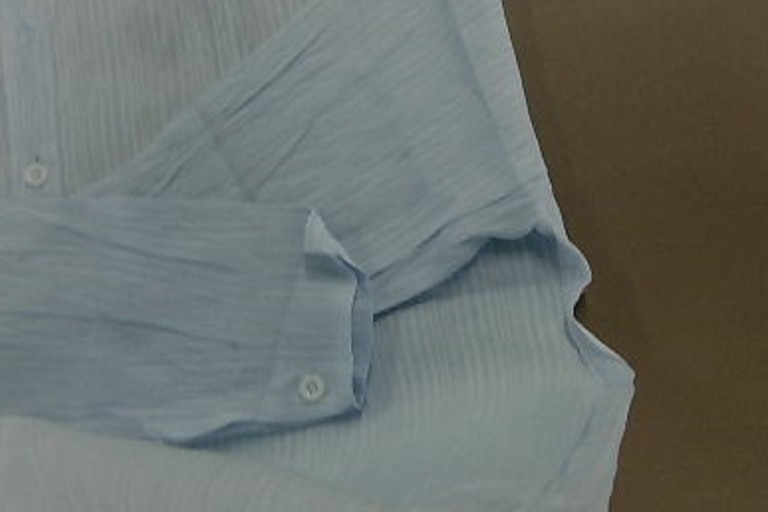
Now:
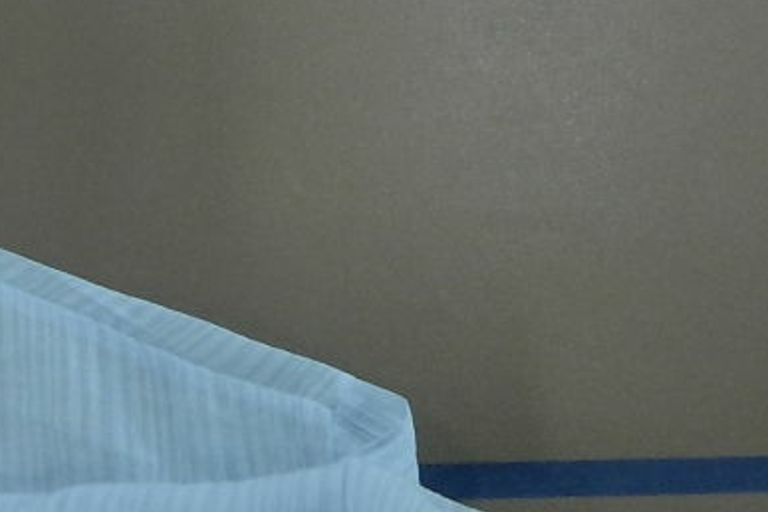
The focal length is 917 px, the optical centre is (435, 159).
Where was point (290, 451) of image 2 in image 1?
out of view
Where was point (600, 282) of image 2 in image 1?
out of view
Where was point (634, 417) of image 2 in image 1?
out of view
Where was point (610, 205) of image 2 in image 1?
out of view
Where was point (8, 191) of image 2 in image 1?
out of view
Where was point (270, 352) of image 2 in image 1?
out of view
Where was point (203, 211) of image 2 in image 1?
out of view
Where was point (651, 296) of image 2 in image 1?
out of view
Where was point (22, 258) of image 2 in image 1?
out of view
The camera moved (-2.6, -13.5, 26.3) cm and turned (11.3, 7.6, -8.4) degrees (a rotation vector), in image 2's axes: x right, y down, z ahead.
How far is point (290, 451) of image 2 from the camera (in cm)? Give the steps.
Match in image 1: out of view, so can't triangulate
Depth by eye ~ 25.3 cm
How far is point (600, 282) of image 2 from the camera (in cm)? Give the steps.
Match in image 1: out of view, so can't triangulate
Depth by eye ~ 28.5 cm
